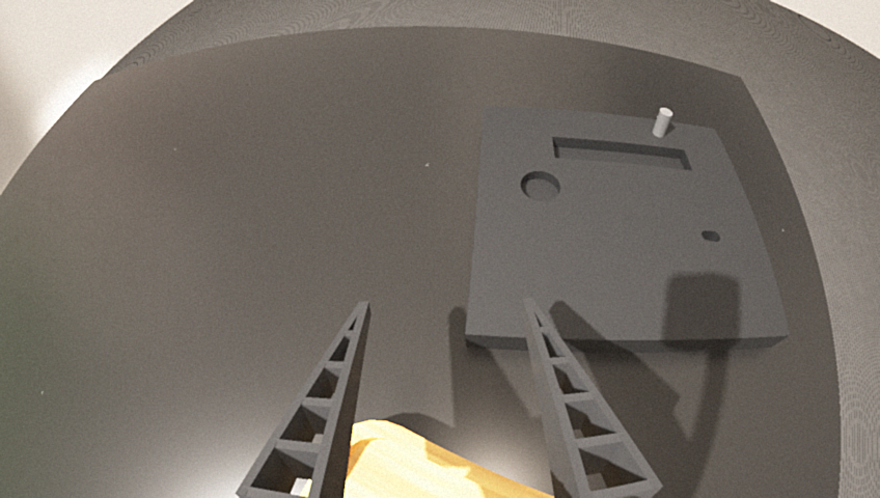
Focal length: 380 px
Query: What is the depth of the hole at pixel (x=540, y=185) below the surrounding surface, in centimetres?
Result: ~0.8 centimeters.
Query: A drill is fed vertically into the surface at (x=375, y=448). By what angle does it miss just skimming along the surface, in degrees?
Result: ~90°.
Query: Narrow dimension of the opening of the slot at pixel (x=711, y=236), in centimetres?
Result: ~0.9 centimeters.
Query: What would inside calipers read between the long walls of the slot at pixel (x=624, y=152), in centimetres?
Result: ~2.4 centimeters.
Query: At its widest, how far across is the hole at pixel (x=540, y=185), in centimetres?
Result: ~2.7 centimeters.
